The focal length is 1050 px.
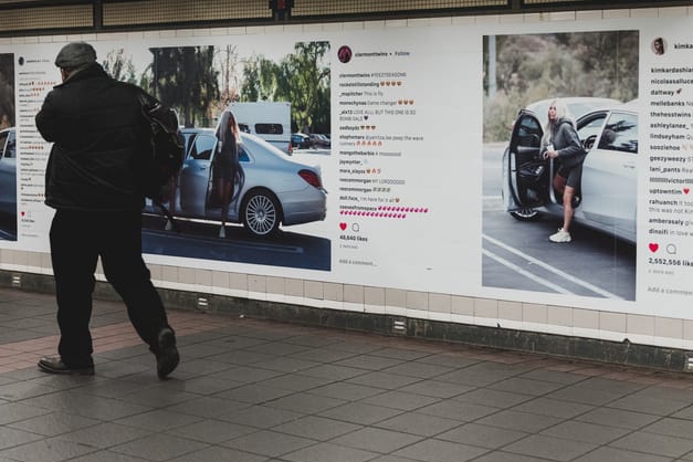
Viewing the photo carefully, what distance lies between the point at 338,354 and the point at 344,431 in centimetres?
191

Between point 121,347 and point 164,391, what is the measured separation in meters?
1.39

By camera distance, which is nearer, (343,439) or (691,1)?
(343,439)

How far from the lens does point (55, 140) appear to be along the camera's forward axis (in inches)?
262

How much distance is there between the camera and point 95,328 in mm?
8443

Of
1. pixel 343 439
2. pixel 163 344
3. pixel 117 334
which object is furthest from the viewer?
pixel 117 334

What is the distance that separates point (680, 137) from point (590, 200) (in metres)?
0.74

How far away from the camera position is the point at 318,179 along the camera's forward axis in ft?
27.3

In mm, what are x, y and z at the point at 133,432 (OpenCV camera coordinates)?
(-1117, 1056, 5552)

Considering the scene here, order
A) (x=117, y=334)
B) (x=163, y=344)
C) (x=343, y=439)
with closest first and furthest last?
(x=343, y=439) → (x=163, y=344) → (x=117, y=334)

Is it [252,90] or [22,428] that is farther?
[252,90]

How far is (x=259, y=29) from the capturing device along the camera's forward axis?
853 centimetres

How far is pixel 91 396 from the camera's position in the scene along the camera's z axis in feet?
20.7

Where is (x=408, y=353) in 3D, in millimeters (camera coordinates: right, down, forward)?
(443, 873, 7540)

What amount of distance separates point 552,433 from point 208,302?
4237mm

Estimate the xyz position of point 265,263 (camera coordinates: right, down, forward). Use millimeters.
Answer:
(-664, 268, 8684)

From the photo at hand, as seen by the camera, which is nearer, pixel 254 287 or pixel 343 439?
pixel 343 439

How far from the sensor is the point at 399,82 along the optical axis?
25.7ft

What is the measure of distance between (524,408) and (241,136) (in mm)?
3719

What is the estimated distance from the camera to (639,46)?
6828 millimetres

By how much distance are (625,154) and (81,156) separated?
3.53 metres

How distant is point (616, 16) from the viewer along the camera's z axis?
22.7ft

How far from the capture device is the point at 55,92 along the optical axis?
6694 millimetres
